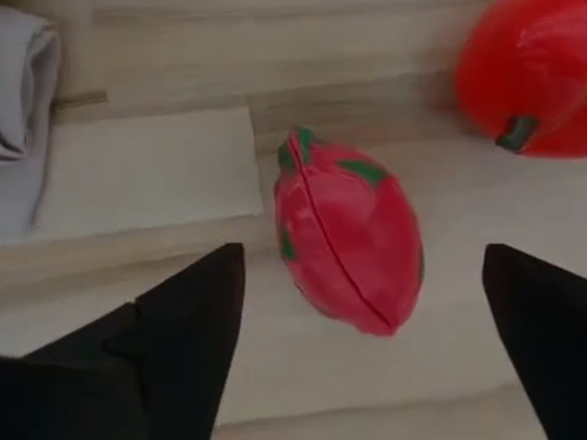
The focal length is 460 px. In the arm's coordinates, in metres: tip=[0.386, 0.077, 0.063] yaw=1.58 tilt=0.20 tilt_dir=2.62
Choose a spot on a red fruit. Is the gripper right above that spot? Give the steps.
Red fruit: at (345, 216)
Going straight down, the gripper lands at: (351, 240)
Error right in the image ≈ -0.002 m
Error up in the image ≈ 0.007 m
Image right, in the arm's axes = (cos(yaw), sin(yaw)) = (cos(1.58), sin(1.58)) = (-0.009, 1.000)
Image up, in the arm's axes = (-sin(yaw), cos(yaw)) = (-1.000, -0.009)
Move = error right · image right + error up · image up = -0.002 · (-0.009, 1.000) + 0.007 · (-1.000, -0.009) = (-0.007, -0.002) m
Target = tip + move = (0.386, 0.077) + (-0.007, -0.002) = (0.379, 0.075) m
Length of the move = √((-0.007)² + (-0.002)²) = 0.007 m
Lined up (within 0.02 m)? 0.007 < 0.02, so yes
